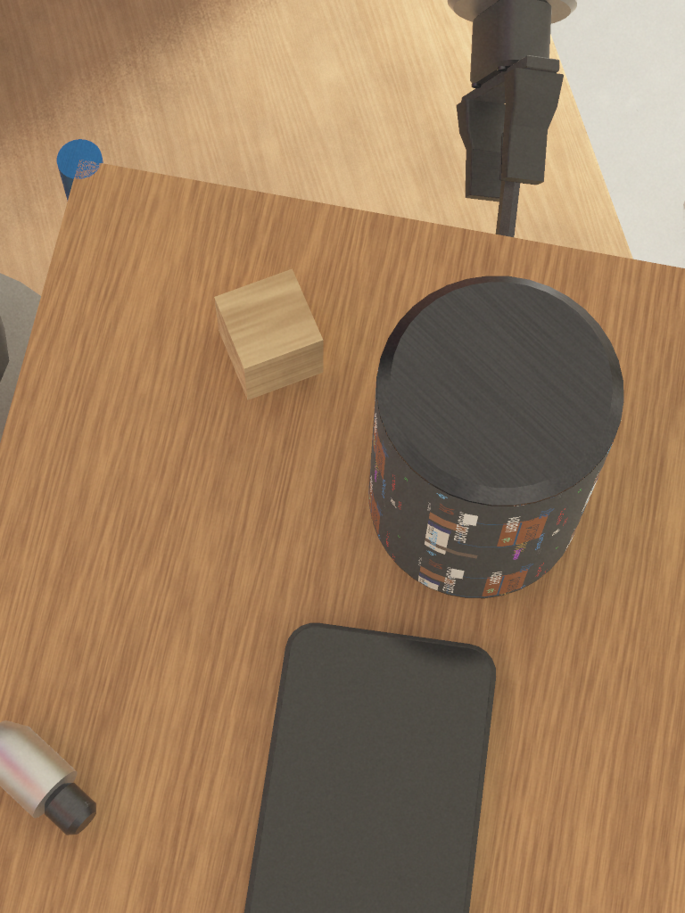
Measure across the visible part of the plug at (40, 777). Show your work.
True span ~ 2.0 cm
Edges: (17, 802), (60, 757)
Apparent span = sqrt((60 - 17)**2 + (802 - 757)**2) = 62 px
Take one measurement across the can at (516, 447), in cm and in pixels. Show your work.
True span ~ 7.3 cm
Edges: (376, 392), (597, 480)
Apparent span = sqrt((597 - 376)**2 + (480 - 392)**2) = 238 px
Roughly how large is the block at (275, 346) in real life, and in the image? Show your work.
True span ~ 4.0 cm
Edges: (251, 283), (289, 384)
Apparent span = sqrt((289 - 251)**2 + (384 - 283)**2) = 108 px
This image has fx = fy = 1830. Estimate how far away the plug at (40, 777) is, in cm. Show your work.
Depth = focal length * true span / apparent span = 1830 * 2.0 / 62 = 59.0 cm
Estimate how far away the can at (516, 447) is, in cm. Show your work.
Depth = focal length * true span / apparent span = 1830 * 7.3 / 238 = 56.1 cm
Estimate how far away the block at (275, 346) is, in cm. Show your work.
Depth = focal length * true span / apparent span = 1830 * 4.0 / 108 = 67.8 cm
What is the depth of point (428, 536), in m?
0.58
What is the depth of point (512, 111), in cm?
86.8
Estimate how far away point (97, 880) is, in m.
0.60
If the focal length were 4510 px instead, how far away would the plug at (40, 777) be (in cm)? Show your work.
Depth = focal length * true span / apparent span = 4510 * 2.0 / 62 = 145.5 cm
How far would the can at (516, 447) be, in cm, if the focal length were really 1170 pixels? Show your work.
Depth = focal length * true span / apparent span = 1170 * 7.3 / 238 = 35.9 cm
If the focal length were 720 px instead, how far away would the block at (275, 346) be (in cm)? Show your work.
Depth = focal length * true span / apparent span = 720 * 4.0 / 108 = 26.7 cm
